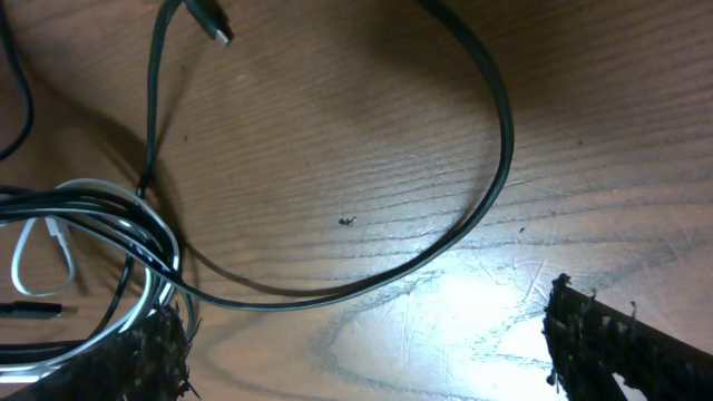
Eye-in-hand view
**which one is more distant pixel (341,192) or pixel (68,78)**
Pixel (68,78)

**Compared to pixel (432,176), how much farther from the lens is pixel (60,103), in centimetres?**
Around 6.1 cm

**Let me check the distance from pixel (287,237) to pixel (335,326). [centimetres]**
Around 6.0 cm

